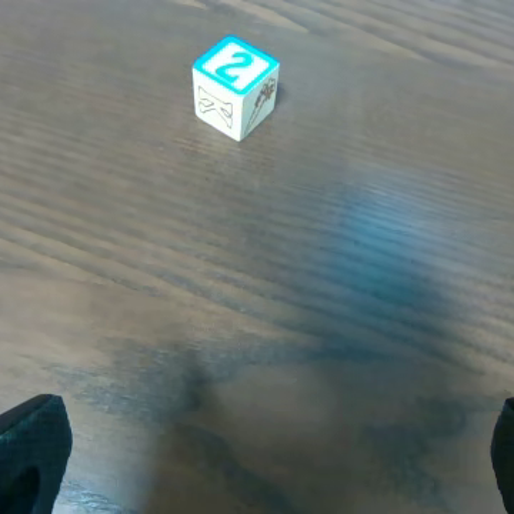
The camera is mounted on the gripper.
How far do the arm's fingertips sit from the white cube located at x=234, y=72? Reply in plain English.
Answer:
Distance from the fingertips to the white cube located at x=234, y=72: 16.2 cm.
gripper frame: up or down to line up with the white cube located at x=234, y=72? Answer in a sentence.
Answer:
Move up.
